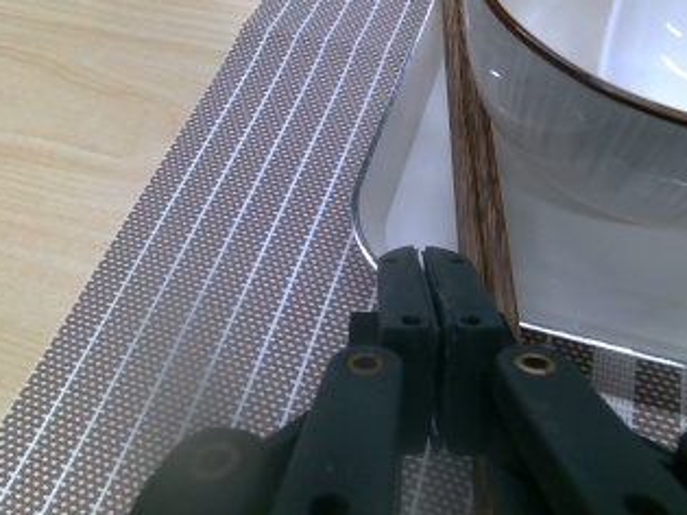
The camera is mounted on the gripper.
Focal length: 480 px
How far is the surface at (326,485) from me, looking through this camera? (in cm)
~4.9 centimeters
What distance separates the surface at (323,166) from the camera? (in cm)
~16.4 centimeters
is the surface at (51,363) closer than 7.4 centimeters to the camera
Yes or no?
no
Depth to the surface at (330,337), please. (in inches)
~5.4 inches
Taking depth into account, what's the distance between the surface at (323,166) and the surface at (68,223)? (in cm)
~8.9 centimeters
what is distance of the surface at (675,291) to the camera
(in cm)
~12.7 centimeters
